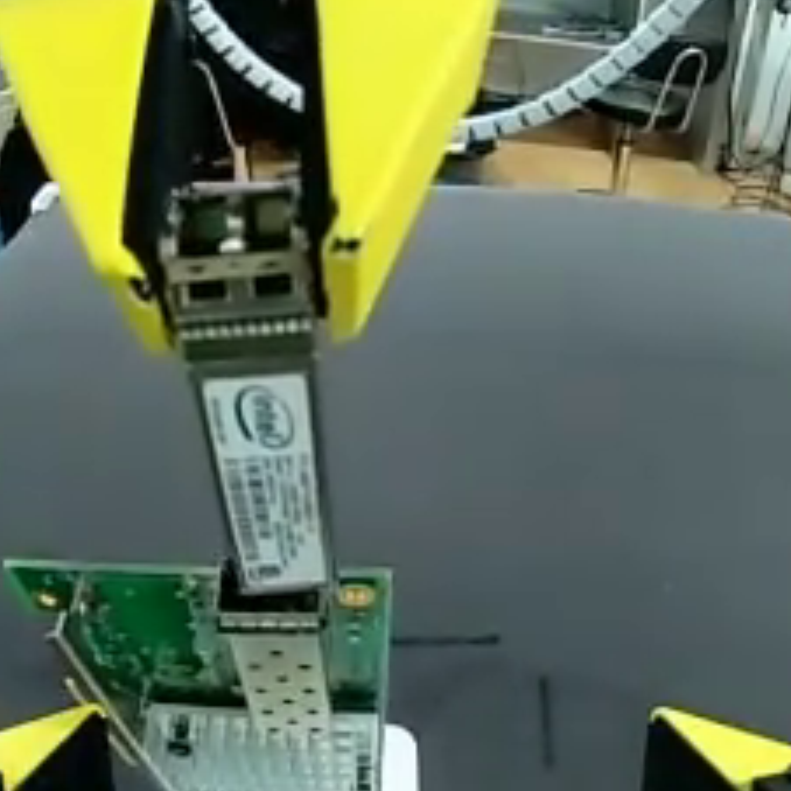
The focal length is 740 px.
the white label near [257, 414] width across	0.5 inches
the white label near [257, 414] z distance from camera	3.5 inches
